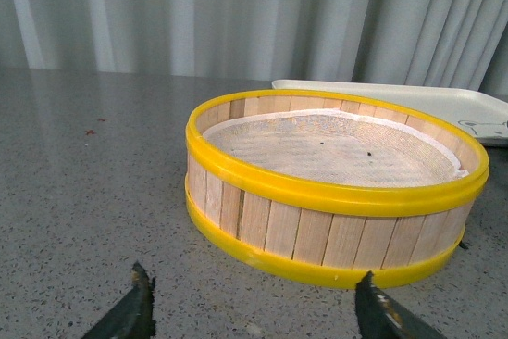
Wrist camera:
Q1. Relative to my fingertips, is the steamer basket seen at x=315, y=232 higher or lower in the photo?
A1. The steamer basket seen at x=315, y=232 is higher in the photo.

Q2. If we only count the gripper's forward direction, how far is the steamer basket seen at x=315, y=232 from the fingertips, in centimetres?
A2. Approx. 10 cm.

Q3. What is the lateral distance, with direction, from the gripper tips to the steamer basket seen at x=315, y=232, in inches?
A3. Something like 2 in right.

